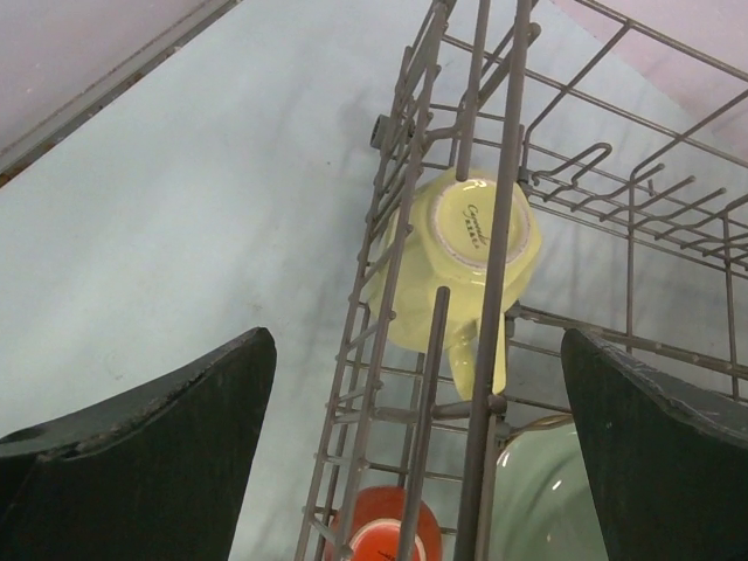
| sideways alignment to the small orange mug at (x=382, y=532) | Left 1.5 cm. |
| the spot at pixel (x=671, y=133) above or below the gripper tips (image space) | Above. |
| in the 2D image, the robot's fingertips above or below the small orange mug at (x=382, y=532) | Above. |
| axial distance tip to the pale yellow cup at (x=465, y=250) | 6.2 cm. |
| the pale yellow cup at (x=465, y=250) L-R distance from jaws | Right 2.2 cm. |
